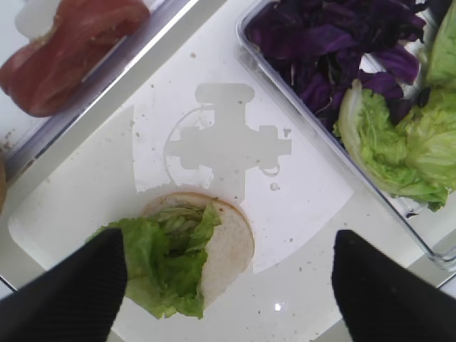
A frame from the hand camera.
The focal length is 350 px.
fingers to the lettuce seen at <165, 244> forward along the tool axis ... 0.091 metres
the lettuce seen at <165, 244> lateral position vs fingertips ... 0.041 metres left
